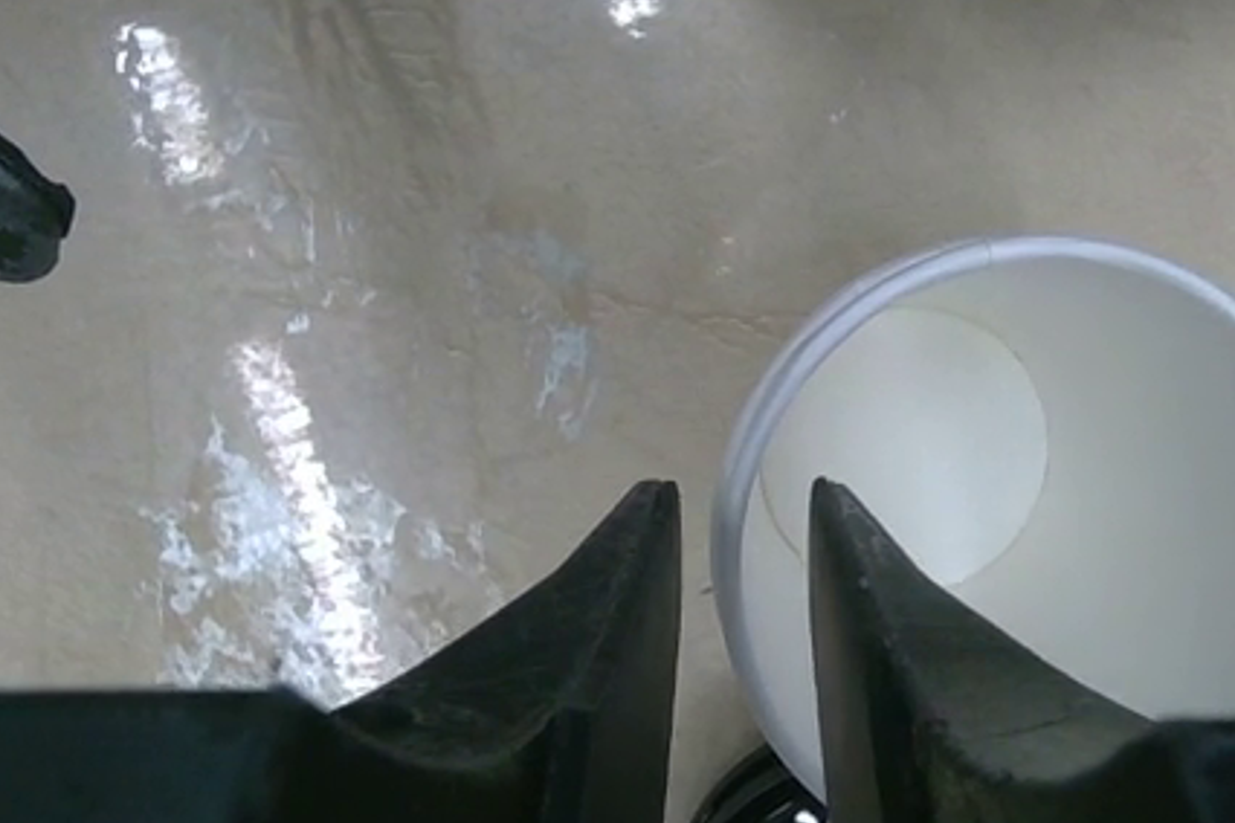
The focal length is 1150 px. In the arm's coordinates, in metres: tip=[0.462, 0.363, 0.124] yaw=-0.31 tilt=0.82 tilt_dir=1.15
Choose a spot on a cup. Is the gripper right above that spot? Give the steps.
Cup: pixel (1074, 430)
Spot straight below the gripper: (693, 417)
Gap right in the image: about 0.070 m
Gap up in the image: about 0.002 m
Image right, in the arm's axes = (cos(yaw), sin(yaw)) = (cos(-0.31), sin(-0.31)) = (0.952, -0.305)
Image up, in the arm's axes = (-sin(yaw), cos(yaw)) = (0.305, 0.952)
Move = gap right * image right + gap up * image up = 0.070 * (0.952, -0.305) + 0.002 * (0.305, 0.952) = (0.067, -0.019) m
New position = tip + move = (0.462, 0.363) + (0.067, -0.019) = (0.529, 0.344) m
Length of the move = sqrt(0.067^2 + (-0.019)^2) = 0.070 m
Lined up (within 0.02 m)? 0.070 >= 0.02, so no
